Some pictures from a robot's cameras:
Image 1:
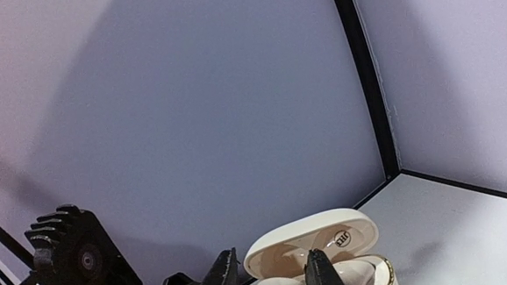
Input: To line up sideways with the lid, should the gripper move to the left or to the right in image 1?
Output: right
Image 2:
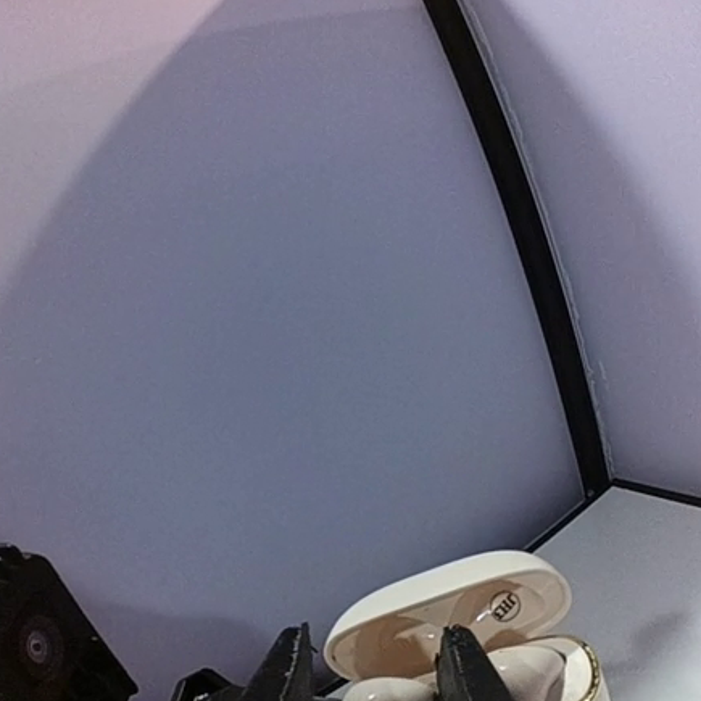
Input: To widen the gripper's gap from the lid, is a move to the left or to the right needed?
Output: left
